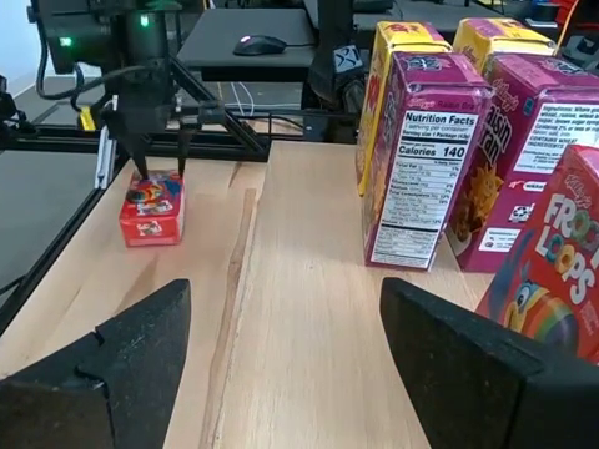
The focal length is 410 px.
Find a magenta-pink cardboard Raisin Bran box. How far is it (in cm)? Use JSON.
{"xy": [437, 100], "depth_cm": 19.7}
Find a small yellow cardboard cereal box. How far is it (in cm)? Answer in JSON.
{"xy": [401, 36], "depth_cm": 27.4}
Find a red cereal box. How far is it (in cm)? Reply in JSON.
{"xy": [564, 293], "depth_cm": 13.3}
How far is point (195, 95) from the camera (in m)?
0.65
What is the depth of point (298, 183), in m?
0.36
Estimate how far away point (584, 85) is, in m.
0.20
